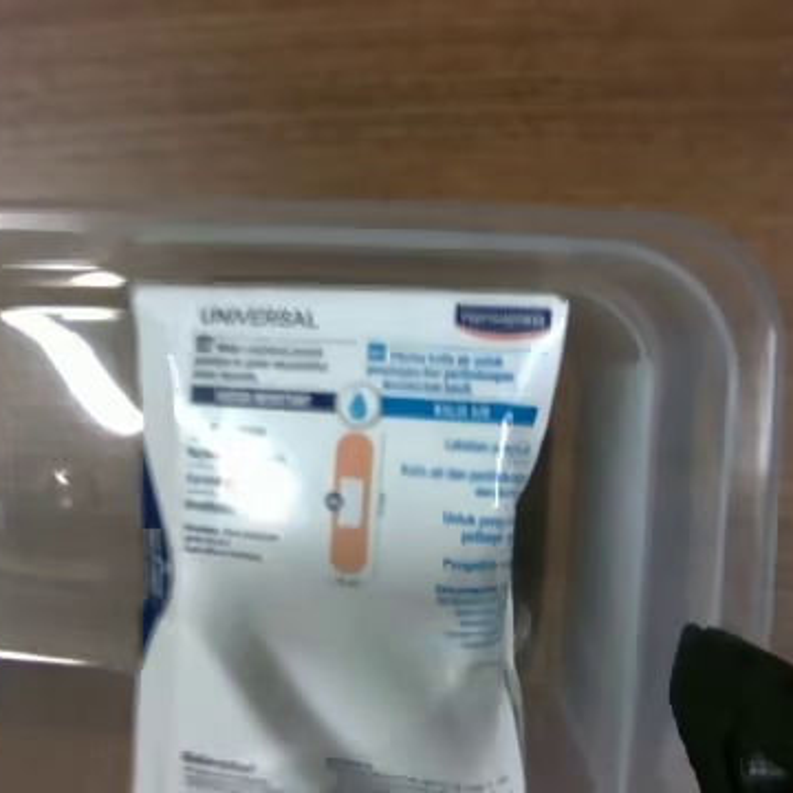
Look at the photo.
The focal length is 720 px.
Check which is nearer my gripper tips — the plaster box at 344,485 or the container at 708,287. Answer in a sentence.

I'd say the plaster box.

